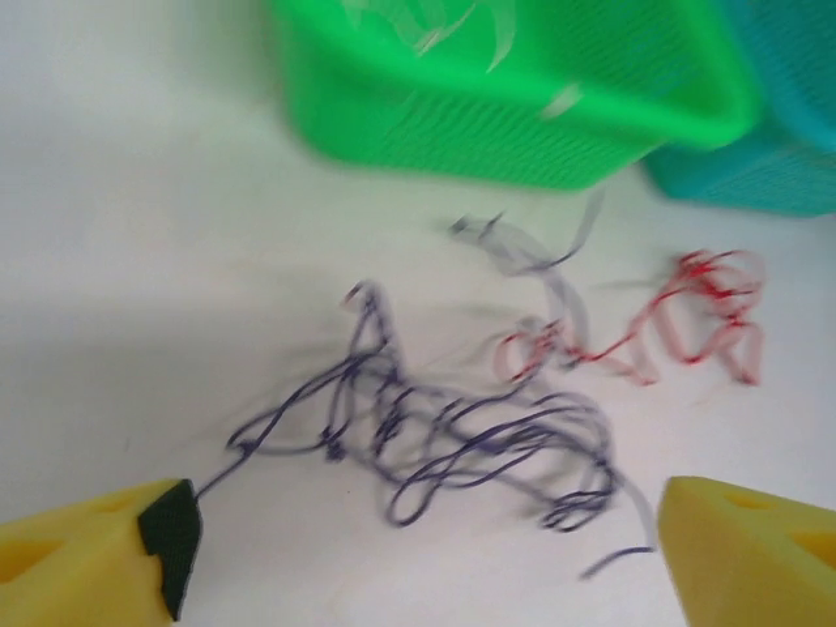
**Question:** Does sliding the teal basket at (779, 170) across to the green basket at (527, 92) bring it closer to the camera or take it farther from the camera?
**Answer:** closer

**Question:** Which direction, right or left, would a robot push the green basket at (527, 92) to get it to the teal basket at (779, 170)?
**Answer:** right

